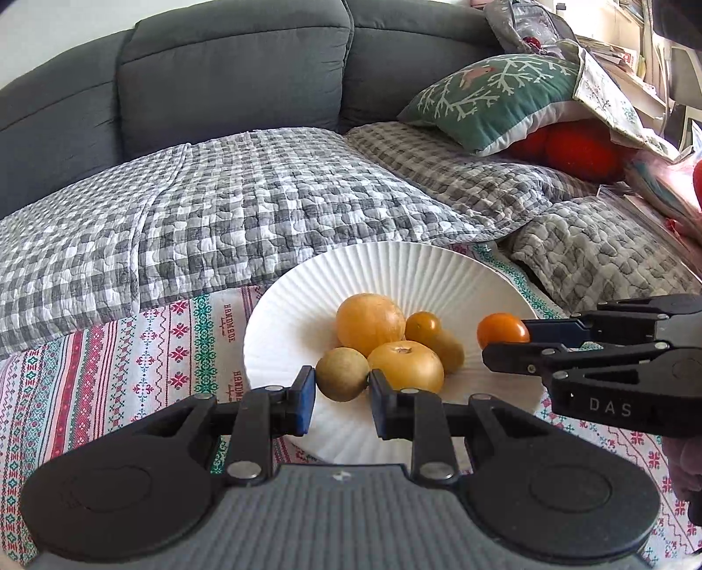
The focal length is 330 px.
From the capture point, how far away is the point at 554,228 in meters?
0.302

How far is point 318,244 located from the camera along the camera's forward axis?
0.316 meters

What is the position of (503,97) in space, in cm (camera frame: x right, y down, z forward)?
(23.7, -29.8, 36.8)

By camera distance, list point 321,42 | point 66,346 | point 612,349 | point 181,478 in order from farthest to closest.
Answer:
point 321,42 > point 66,346 > point 612,349 > point 181,478

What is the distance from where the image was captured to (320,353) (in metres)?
0.237

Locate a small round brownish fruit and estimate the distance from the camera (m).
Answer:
[342,379], 0.144 m

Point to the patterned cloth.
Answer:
(109, 350)

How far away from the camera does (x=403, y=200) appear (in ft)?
1.147

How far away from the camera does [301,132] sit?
2.082 ft

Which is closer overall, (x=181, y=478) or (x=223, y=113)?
(x=181, y=478)

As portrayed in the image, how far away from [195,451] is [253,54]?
80.0 cm

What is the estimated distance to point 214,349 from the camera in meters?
0.260

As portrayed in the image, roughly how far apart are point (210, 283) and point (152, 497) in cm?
27.7

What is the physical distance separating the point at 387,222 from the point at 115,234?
0.981ft

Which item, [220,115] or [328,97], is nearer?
[220,115]

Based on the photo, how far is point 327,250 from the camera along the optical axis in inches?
12.50

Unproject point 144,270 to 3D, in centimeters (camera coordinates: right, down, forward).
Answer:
(-19.8, -3.0, 28.6)

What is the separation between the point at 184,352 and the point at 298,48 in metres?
0.712

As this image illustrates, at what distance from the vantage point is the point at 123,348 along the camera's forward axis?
0.251 meters

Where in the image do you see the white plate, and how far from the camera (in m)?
[395,268], 0.289 m
